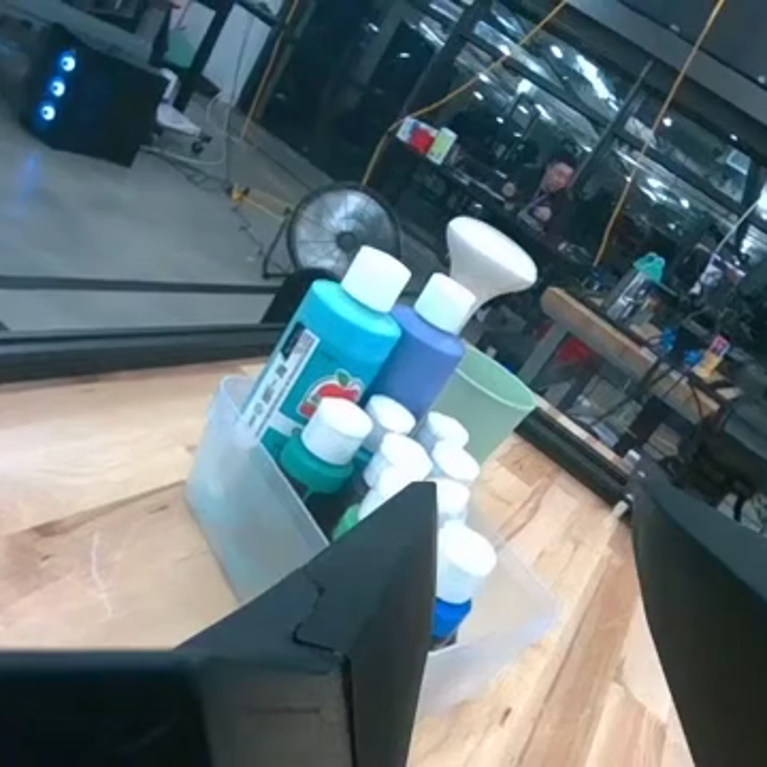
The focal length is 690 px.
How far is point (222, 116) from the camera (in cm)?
457.7
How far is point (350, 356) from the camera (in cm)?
32.8
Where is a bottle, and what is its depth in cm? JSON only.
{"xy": [339, 339], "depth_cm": 32.3}
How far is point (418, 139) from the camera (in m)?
4.36
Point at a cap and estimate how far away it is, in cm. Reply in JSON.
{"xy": [378, 275], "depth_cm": 32.8}
